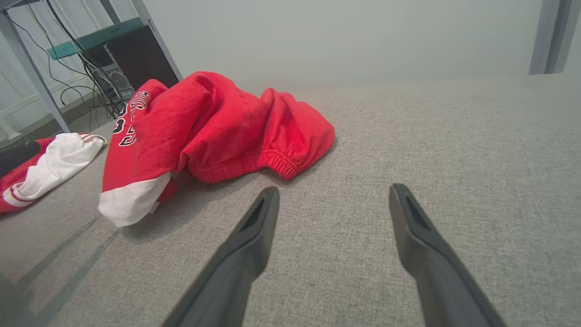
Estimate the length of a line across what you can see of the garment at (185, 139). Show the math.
Physical size ≈ 18.2 cm
Endpoints: (105, 162), (308, 104)
Size in pixels = sqrt((308 - 105)^2 + (162 - 104)^2) = 211 px
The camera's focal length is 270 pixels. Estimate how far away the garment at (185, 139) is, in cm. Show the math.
Depth = focal length * physical size / size in pixels = 270 * 18.2 / 211 = 23.3 cm
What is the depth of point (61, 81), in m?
1.409
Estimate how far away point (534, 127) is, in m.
0.243
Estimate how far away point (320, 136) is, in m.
0.254
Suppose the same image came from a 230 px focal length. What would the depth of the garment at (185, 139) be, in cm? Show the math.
Depth = focal length * physical size / size in pixels = 230 * 18.2 / 211 = 19.8 cm
